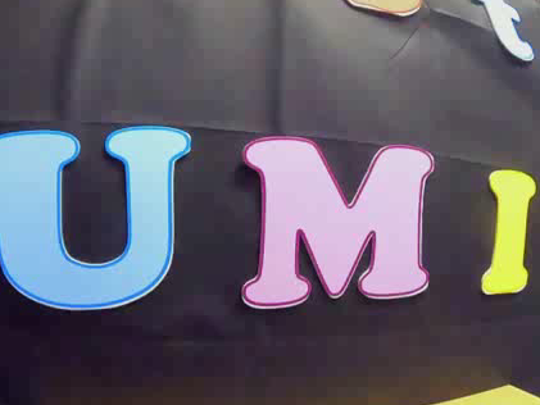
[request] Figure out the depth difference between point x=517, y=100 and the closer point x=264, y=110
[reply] approximately 12.6 cm
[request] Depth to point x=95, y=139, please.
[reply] approximately 58.2 cm
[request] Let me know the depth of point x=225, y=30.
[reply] approximately 64.3 cm
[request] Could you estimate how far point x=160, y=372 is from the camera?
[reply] approximately 61.6 cm
